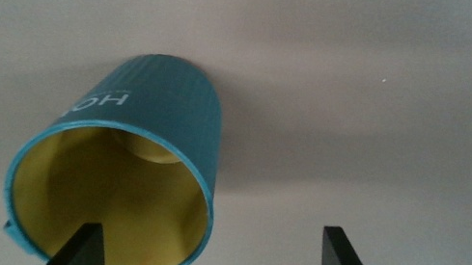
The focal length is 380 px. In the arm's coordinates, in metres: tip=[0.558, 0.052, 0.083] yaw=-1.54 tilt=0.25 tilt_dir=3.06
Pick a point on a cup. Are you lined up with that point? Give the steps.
Cup: at (125, 163)
Going straight down, the gripper lands at: (226, 141)
Offset right in the image ≈ -0.062 m
Offset up in the image ≈ -0.008 m
Image right, in the arm's axes = (cos(yaw), sin(yaw)) = (cos(-1.54), sin(-1.54)) = (0.031, -1.000)
Image up, in the arm's axes = (-sin(yaw), cos(yaw)) = (1.000, 0.031)
Move = offset right × image right + offset up × image up = -0.062 × (0.031, -1.000) + (-0.008) × (1.000, 0.031) = (-0.010, 0.062) m
New position = tip + move = (0.558, 0.052) + (-0.010, 0.062) = (0.548, 0.114) m
Length of the move = √((-0.010)² + 0.062²) = 0.063 m
Lined up (within 0.02 m)? 0.063 ≥ 0.02, so no
